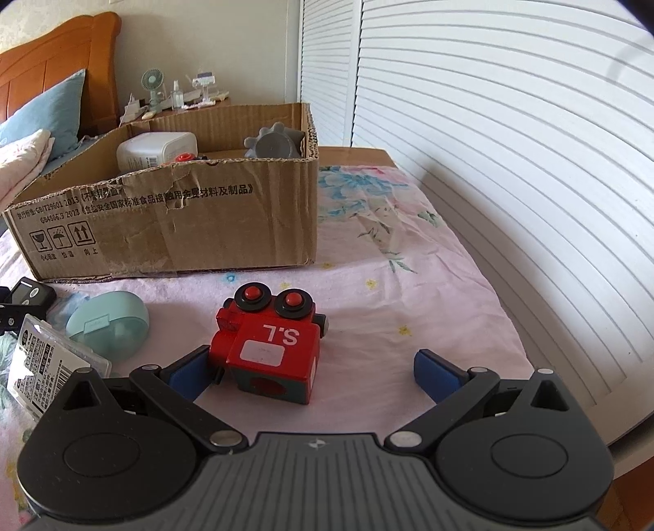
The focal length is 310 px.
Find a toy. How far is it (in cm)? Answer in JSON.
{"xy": [266, 340], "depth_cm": 12.9}
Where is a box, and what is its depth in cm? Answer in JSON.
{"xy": [82, 221], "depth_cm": 15.7}
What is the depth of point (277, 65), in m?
1.185
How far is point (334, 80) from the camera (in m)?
0.800
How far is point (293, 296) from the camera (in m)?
0.144
